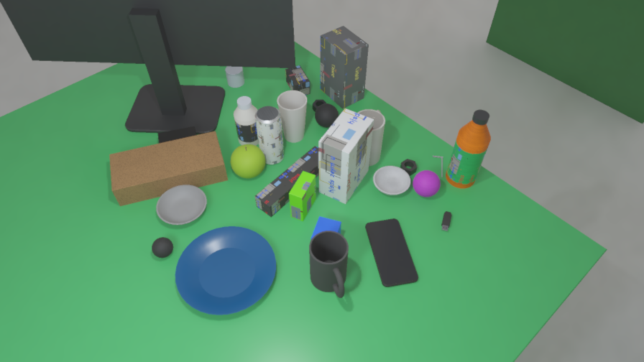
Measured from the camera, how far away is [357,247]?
3.153ft

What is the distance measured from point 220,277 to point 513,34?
2.054 meters

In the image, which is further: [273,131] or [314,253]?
[273,131]

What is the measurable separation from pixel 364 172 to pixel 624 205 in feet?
4.386

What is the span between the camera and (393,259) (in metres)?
0.934

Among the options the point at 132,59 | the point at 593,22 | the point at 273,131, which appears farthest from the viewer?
the point at 593,22

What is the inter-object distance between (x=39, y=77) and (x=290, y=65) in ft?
5.931

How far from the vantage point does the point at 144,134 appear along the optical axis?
1158 mm

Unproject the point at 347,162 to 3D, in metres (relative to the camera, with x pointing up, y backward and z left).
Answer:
(0.035, -0.928, -0.048)

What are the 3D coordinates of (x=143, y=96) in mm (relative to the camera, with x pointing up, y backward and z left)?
(212, -1229, 448)

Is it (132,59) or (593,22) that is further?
(593,22)

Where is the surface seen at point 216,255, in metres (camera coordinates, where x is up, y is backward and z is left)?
(-0.143, -0.944, 0.203)

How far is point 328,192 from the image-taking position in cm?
102.9

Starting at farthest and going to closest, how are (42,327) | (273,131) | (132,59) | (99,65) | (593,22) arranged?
(99,65)
(593,22)
(132,59)
(273,131)
(42,327)

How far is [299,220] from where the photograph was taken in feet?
3.284

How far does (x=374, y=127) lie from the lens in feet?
3.550

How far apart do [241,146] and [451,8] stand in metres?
2.117

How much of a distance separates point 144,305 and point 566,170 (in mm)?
1725

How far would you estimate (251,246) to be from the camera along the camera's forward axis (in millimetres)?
950

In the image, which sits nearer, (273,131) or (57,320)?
(57,320)

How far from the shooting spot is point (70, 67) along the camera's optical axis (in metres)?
2.393

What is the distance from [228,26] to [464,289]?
703 mm

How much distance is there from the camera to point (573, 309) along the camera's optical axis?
159.5cm
